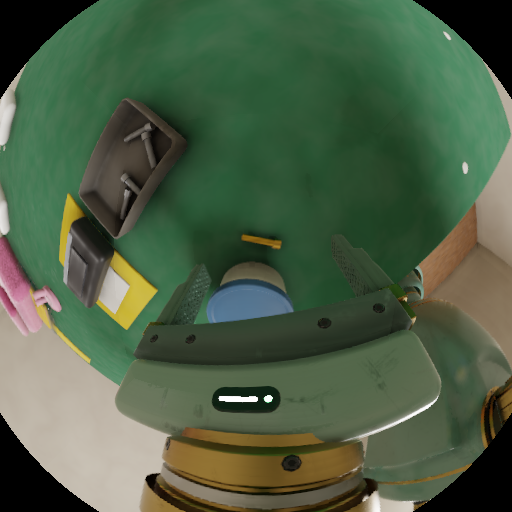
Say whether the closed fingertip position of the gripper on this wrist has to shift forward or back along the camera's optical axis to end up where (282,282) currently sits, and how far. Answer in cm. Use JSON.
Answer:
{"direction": "forward", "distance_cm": 4.2}

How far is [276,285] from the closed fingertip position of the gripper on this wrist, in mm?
33

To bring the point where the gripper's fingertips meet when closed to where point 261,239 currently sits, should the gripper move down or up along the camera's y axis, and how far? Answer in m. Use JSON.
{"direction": "up", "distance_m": 0.020}

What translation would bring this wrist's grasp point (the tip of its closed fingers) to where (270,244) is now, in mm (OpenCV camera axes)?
(5, -15, 27)

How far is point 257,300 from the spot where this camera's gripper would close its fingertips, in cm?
3.9

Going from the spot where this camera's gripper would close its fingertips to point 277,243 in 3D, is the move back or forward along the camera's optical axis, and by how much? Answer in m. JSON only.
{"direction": "forward", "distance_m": 0.025}

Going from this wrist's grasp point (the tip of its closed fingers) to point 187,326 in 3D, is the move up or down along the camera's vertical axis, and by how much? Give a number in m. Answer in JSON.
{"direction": "down", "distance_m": 0.027}

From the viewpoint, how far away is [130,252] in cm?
20.2

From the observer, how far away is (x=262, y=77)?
0.355 ft

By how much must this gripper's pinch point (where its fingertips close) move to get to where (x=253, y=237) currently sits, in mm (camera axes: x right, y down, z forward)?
(-12, -22, 26)

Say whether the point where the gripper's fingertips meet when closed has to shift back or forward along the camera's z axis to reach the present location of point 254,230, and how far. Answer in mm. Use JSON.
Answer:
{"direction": "forward", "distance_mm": 29}

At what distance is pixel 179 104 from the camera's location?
0.12 m

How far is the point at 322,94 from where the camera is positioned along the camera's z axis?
0.368 feet

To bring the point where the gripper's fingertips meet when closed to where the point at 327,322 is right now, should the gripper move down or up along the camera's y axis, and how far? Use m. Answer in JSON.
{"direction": "down", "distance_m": 0.019}

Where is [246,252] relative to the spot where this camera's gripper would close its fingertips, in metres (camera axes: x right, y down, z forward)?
(-0.020, -0.007, 0.042)

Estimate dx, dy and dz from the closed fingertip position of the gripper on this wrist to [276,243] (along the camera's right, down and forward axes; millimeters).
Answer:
(11, -16, 25)

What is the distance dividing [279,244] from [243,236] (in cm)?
3.7

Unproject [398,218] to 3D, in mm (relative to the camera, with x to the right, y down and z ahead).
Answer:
(167, -44, 163)
